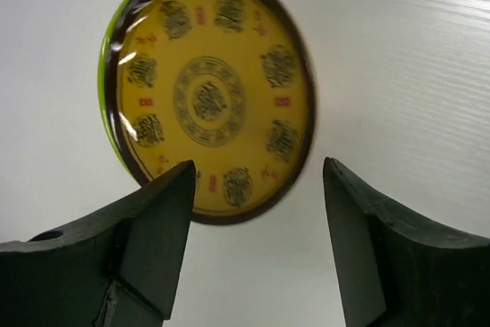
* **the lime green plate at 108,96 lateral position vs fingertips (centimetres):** 9.7 left
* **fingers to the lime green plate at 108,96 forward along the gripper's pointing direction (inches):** 2.9
